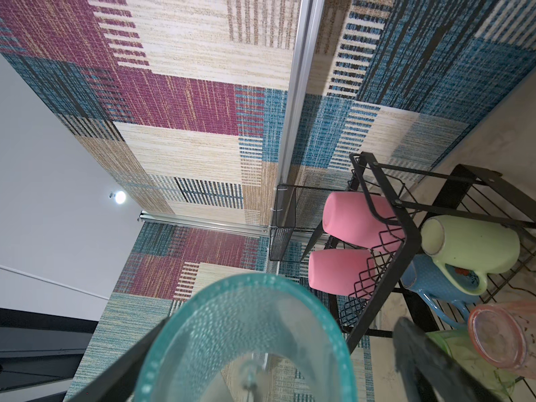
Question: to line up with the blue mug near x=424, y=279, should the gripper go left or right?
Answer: right

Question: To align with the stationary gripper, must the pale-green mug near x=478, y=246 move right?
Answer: nope

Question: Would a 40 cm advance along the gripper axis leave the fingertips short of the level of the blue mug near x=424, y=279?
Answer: nope

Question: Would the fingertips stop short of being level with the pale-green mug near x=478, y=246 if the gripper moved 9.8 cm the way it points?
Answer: yep

